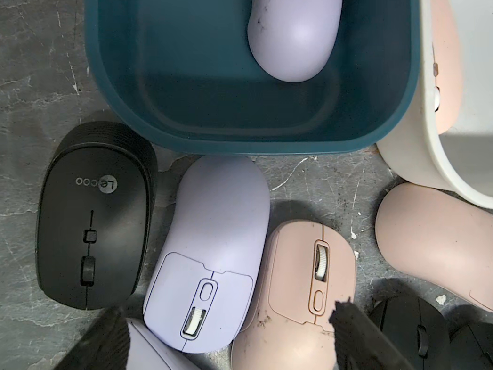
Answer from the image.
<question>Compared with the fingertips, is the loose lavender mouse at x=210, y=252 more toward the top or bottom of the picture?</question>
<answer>Top</answer>
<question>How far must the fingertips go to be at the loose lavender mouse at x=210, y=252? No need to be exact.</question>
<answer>Around 8 centimeters</answer>
